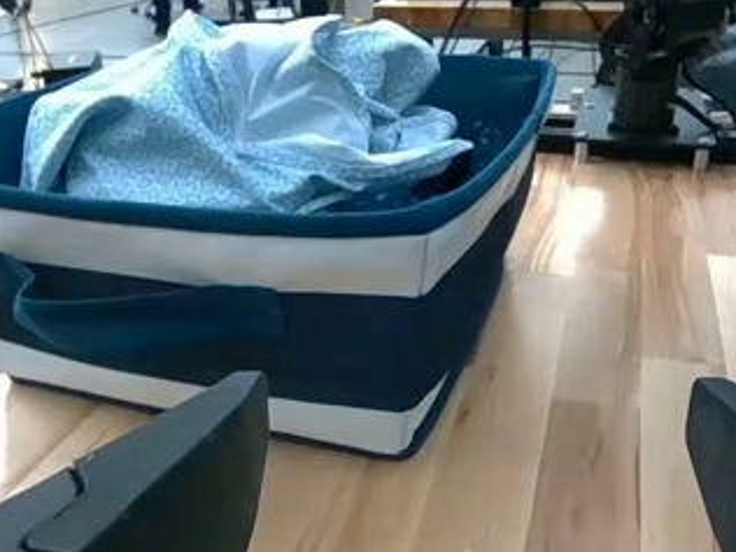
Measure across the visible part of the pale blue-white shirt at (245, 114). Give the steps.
Actual size ≈ 23.1 cm
Edges: (31, 114), (450, 114)
Size in pixels = 450 - 31 = 419 px
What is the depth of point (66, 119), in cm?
37.0
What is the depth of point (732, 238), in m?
0.559
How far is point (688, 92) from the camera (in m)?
0.773
